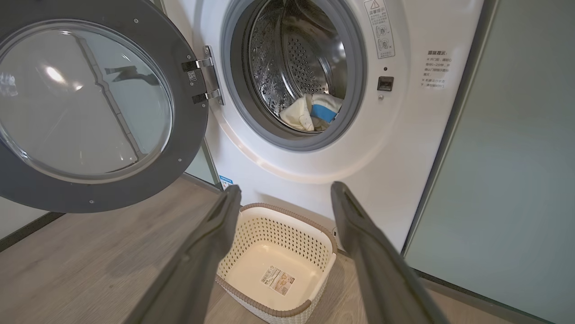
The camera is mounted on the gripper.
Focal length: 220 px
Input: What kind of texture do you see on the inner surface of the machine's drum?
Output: The drum's inner surface is dotted with many small holes.
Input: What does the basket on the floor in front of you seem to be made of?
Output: It seems to be made of plastic.
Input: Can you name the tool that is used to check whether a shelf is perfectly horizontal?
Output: A spirit level
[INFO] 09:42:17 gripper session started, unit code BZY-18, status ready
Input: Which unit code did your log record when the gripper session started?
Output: The log recorded the unit code BZY-18.
Input: how far is it the cream basket at (279,233) to the washing machine at (395,148)
Report lengths in cm. Round it.
Output: 40
Input: From where this photo was taken, how far away is the spot at (517,157)? Report lengths in cm. Round it.
Output: 28
Input: Is the distance from the camera to the cream basket at (279,233) greater than the distance to the washing machine at (395,148)? (yes/no)
Output: Yes.
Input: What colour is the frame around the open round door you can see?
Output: The door's frame is dark grey.
